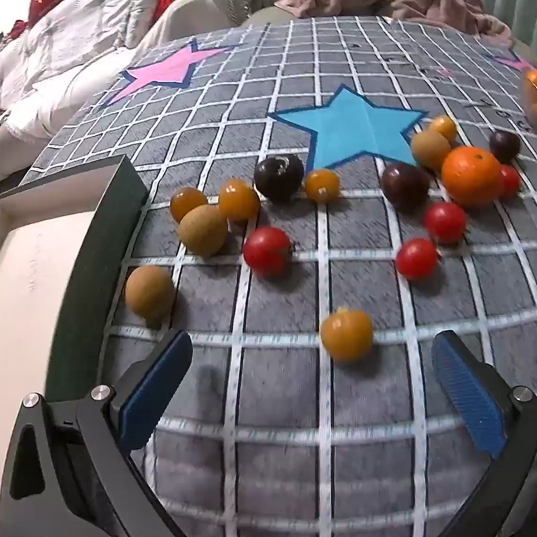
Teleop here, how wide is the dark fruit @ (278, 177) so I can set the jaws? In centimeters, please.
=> 2.7
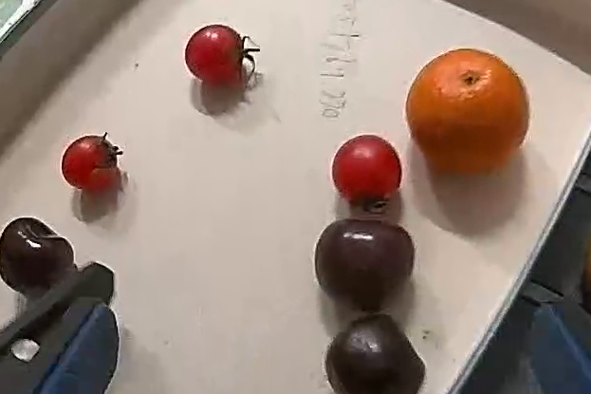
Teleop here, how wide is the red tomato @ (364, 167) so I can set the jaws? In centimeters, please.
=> 2.1
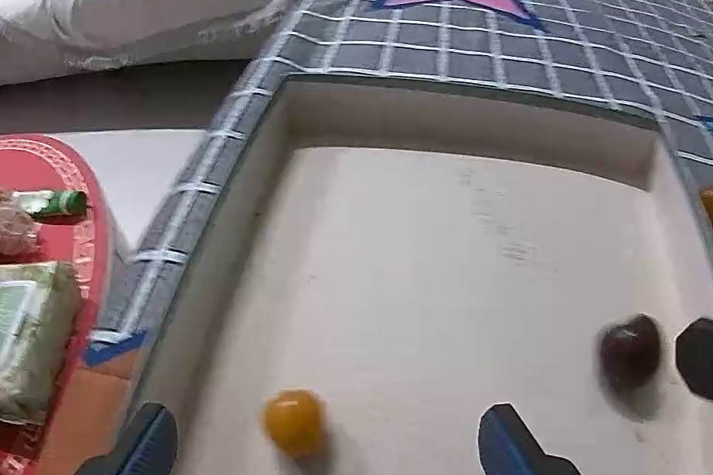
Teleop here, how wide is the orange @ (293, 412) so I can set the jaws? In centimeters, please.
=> 1.9
